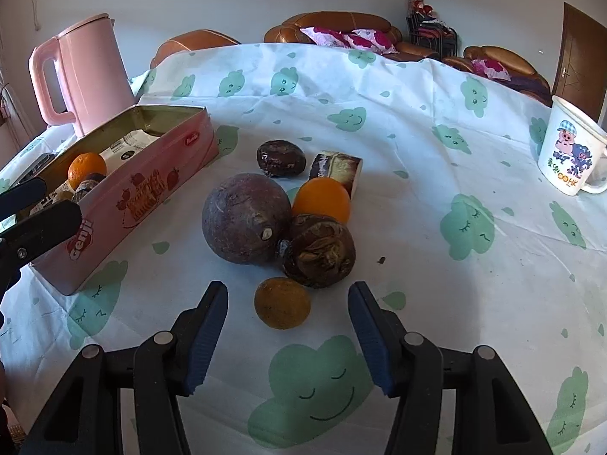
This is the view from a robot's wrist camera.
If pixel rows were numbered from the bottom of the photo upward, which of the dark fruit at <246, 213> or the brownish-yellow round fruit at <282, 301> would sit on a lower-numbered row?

the brownish-yellow round fruit

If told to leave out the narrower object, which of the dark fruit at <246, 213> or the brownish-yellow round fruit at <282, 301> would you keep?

the dark fruit

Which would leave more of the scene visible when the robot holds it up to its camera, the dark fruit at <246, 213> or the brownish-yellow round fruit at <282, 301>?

the brownish-yellow round fruit

